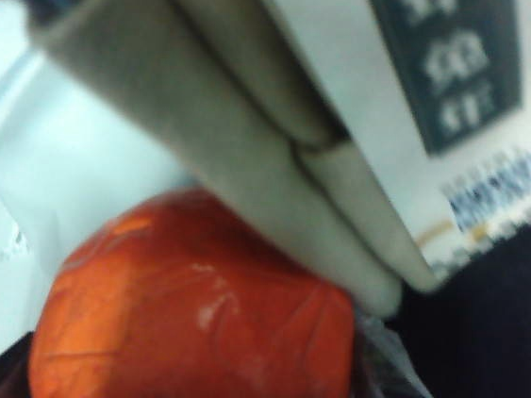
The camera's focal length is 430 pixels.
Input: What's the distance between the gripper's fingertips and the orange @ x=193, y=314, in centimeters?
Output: 2.5
